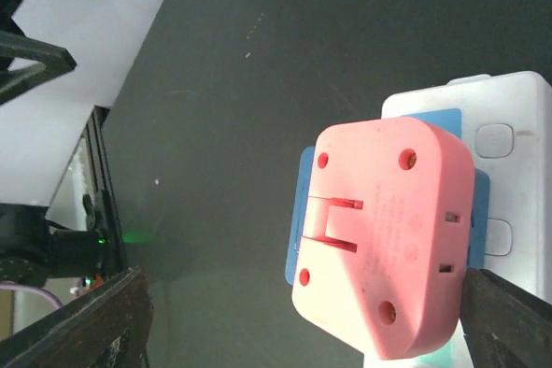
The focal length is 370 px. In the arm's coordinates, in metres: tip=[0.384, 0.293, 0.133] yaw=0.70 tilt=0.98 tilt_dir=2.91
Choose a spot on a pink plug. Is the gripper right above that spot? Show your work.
Pink plug: at (383, 235)
Spot straight below the gripper: (342, 286)
Gap right in the picture ≈ 0.014 m
Gap up in the picture ≈ 0.014 m
Picture right, in the arm's axes = (cos(yaw), sin(yaw)) = (cos(0.70), sin(0.70)) = (0.765, 0.644)
Picture up, in the arm's axes = (-sin(yaw), cos(yaw)) = (-0.644, 0.765)
Move = gap right · picture right + gap up · picture up = 0.014 · (0.765, 0.644) + 0.014 · (-0.644, 0.765) = (0.002, 0.020) m
New position = tip + move = (0.384, 0.293) + (0.002, 0.020) = (0.386, 0.313) m
Distance to move = √(0.002² + 0.020²) = 0.02010 m
Lined up (within 0.02 m)? 0.02010 ≥ 0.02, so no
